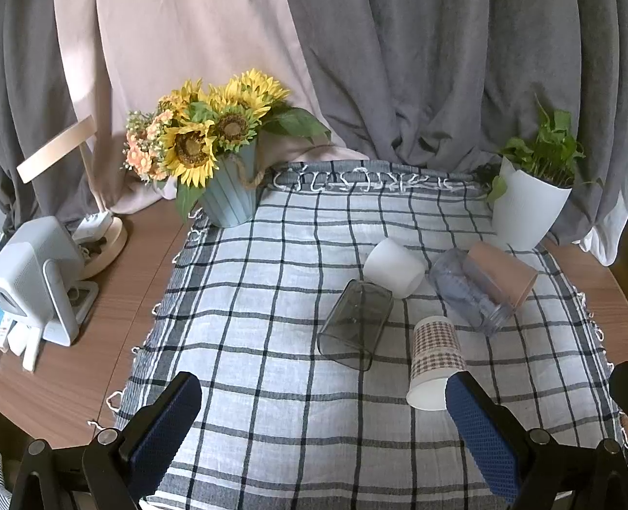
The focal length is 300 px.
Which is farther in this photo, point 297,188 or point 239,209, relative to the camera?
point 297,188

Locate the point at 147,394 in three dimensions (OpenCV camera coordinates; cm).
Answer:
(-21.6, 17.2, 30.8)

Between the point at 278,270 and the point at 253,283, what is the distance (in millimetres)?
44

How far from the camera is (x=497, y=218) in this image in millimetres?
486

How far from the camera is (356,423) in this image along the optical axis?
280 mm

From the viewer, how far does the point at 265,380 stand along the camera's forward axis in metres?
0.325

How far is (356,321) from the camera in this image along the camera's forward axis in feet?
1.229

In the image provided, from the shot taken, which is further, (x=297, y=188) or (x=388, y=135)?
(x=297, y=188)

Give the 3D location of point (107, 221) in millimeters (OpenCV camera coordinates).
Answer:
(-457, -87, 547)

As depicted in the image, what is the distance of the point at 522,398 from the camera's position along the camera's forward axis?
0.888 ft

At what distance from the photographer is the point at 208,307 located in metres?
0.408

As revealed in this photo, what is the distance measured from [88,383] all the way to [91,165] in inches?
19.57

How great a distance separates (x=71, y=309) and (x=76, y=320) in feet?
0.125

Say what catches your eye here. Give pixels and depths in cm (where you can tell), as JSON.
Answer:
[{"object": "tan cup", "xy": [504, 271], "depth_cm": 34.9}, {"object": "sunflower vase", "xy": [230, 193], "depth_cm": 49.0}, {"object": "patterned paper cup", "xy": [436, 363], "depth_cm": 26.3}, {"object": "clear bluish tumbler", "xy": [468, 295]}, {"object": "white cup", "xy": [396, 267], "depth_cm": 37.2}, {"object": "smoky grey glass", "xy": [356, 324]}]

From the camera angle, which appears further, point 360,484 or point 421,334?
point 421,334

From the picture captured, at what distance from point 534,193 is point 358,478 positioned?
0.475 m

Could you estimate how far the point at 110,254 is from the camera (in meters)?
0.502

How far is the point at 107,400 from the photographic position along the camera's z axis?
0.301 meters
